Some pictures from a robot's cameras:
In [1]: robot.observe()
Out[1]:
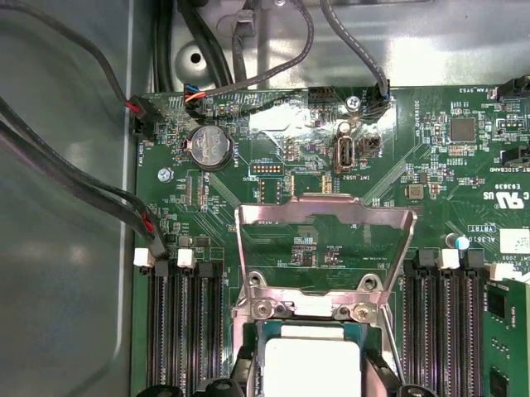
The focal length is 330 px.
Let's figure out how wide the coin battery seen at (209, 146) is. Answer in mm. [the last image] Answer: about 24 mm
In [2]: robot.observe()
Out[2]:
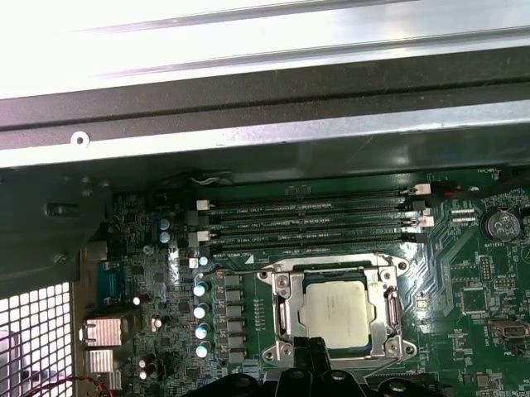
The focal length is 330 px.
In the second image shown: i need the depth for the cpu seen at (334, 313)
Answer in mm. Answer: about 214 mm
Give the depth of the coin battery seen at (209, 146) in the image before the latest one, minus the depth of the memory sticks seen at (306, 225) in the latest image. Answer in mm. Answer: -64 mm
